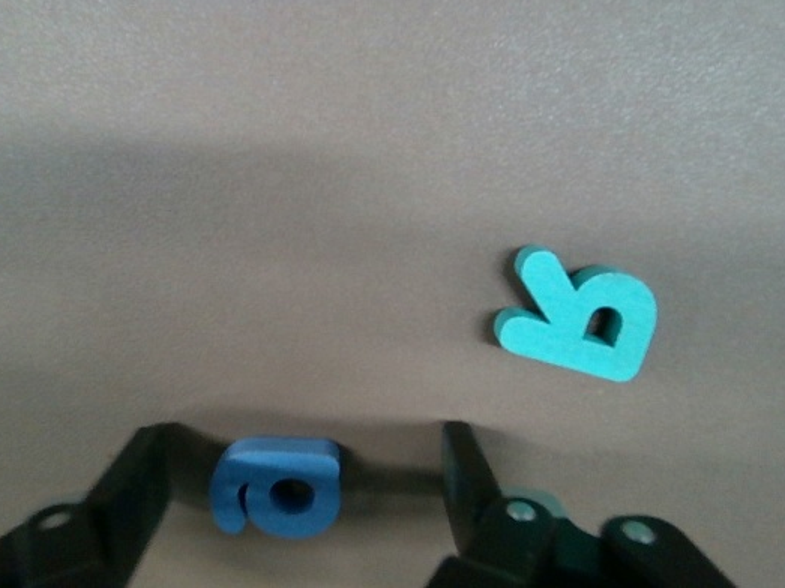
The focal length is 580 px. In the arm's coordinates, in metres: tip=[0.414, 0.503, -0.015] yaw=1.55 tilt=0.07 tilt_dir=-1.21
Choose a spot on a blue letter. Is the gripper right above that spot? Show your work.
Blue letter: pixel (278, 485)
Where the gripper would land: (304, 441)
Gap right in the picture ≈ -0.005 m
Gap up in the picture ≈ -0.005 m
Picture right, in the arm's axes = (cos(yaw), sin(yaw)) = (cos(1.55), sin(1.55)) = (0.021, 1.000)
Picture up, in the arm's axes = (-sin(yaw), cos(yaw)) = (-1.000, 0.021)
Move = gap right × picture right + gap up × picture up = -0.005 × (0.021, 1.000) + (-0.005) × (-1.000, 0.021) = (0.005, -0.005) m
New position = tip + move = (0.414, 0.503) + (0.005, -0.005) = (0.419, 0.498) m
Distance to move = √(0.005² + (-0.005)²) = 0.007 m
Lined up (within 0.02 m)? 0.007 < 0.02, so yes
